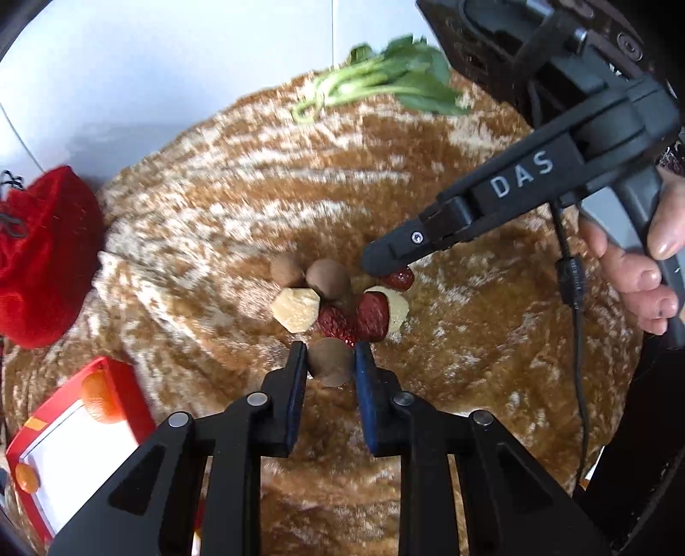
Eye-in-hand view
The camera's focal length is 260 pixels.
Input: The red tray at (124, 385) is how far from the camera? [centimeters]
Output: 11.4 centimeters.
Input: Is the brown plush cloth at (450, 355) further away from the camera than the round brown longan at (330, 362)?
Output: Yes.
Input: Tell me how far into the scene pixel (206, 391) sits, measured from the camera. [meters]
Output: 0.126 meters.
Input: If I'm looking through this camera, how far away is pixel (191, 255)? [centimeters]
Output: 16.6 centimeters.
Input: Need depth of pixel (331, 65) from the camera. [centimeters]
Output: 27.1 centimeters.
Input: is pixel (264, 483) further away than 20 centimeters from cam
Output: No.
